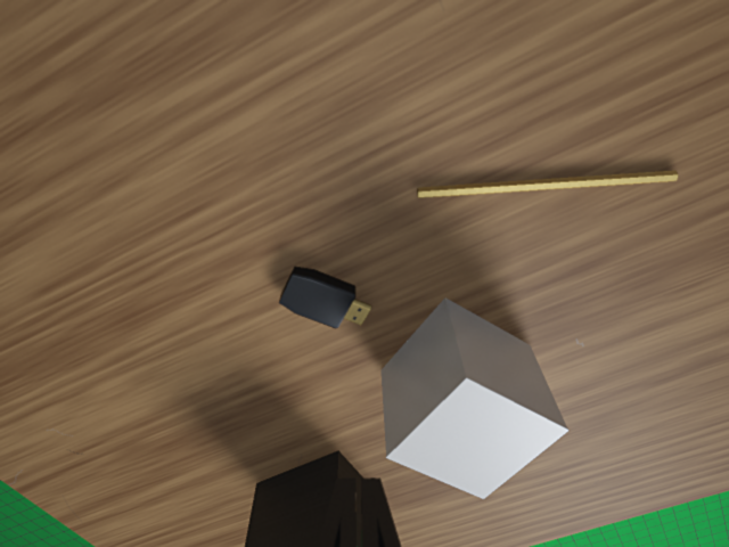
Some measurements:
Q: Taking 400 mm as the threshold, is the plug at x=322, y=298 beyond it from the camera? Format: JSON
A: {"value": false}
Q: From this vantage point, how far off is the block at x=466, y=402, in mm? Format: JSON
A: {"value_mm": 138}
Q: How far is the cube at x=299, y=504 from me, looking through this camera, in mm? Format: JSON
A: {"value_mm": 191}
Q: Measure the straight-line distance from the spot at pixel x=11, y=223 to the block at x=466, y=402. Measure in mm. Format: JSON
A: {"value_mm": 140}
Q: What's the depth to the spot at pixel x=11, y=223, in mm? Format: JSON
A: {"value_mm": 149}
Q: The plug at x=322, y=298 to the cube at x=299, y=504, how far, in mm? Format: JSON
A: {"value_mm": 87}
